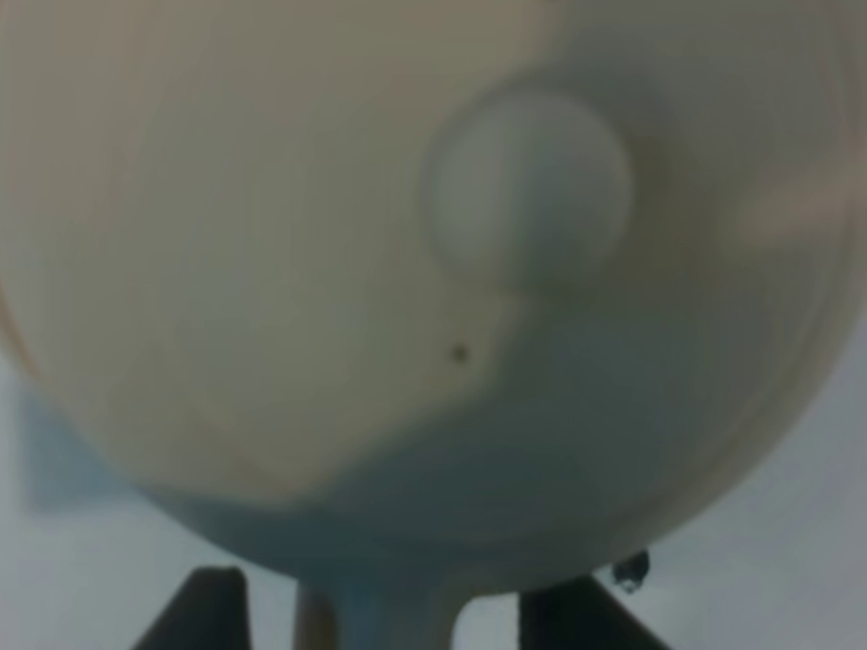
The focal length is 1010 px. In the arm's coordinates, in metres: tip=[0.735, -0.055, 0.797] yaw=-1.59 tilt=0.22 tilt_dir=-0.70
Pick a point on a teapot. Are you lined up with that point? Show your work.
Teapot: pixel (302, 247)
Where the gripper would land: (311, 478)
Error right in the picture ≈ -0.011 m
Error up in the picture ≈ 0.046 m
Picture right, in the arm's axes = (cos(yaw), sin(yaw)) = (cos(-1.59), sin(-1.59)) = (-0.019, -1.000)
Picture up, in the arm's axes = (-sin(yaw), cos(yaw)) = (1.000, -0.019)
Move = error right * picture right + error up * picture up = -0.011 * (-0.019, -1.000) + 0.046 * (1.000, -0.019) = (0.046, 0.010) m
New position = tip + move = (0.735, -0.055) + (0.046, 0.010) = (0.781, -0.045) m
Length of the move = sqrt(0.046^2 + 0.010^2) = 0.047 m
Lined up (within 0.02 m)? 0.047 >= 0.02, so no
